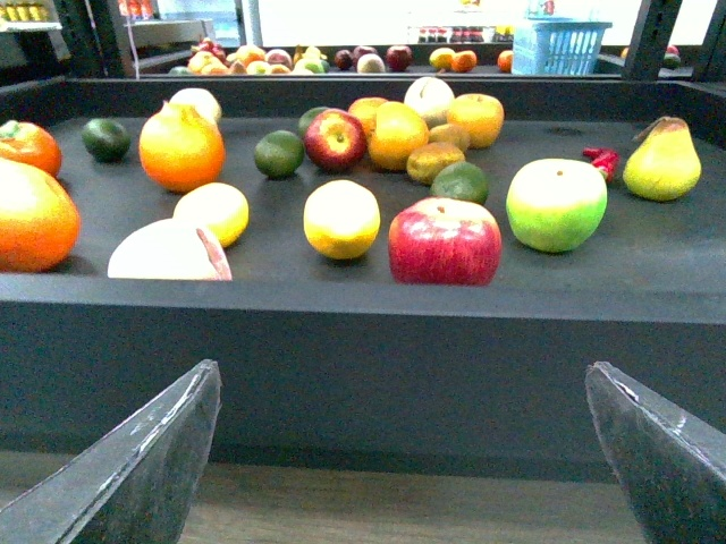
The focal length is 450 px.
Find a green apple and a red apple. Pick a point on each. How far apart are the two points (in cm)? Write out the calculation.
Green apple: at (556, 203), depth: about 38.1 cm
Red apple: at (442, 240), depth: about 30.3 cm
Gap across the image: about 11.7 cm
Depth gap = 38.1 - 30.3 = 7.8 cm
Straight-line distance = sqrt(gap across the image^2 + depth gap^2) = sqrt(11.7^2 + 7.8^2) = 14.1 cm
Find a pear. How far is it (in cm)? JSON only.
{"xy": [664, 162], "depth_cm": 49.8}
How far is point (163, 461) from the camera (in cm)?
7.6
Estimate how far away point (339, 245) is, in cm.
37.9
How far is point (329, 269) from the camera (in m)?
0.387
